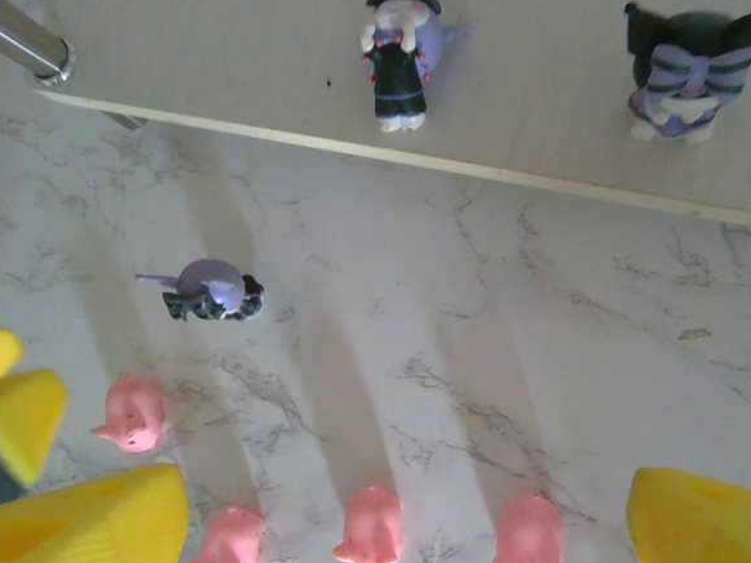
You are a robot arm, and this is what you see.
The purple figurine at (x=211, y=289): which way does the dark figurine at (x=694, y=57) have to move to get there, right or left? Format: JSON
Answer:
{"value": "left"}
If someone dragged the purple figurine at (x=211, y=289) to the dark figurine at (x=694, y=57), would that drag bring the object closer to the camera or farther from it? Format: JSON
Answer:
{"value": "closer"}
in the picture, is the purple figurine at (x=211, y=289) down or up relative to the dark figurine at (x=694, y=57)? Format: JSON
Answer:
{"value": "down"}
